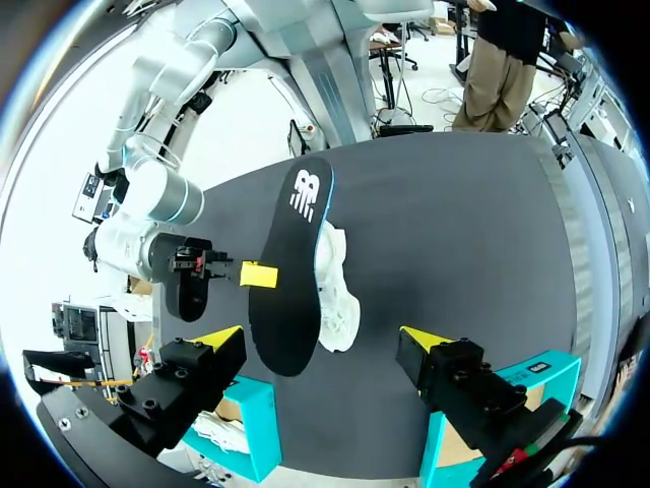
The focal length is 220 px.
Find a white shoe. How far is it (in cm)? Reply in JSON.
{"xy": [337, 296], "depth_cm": 39.8}
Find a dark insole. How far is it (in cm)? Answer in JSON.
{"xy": [289, 273], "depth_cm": 23.2}
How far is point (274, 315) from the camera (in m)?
0.233
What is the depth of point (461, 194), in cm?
44.4
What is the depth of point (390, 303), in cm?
44.6
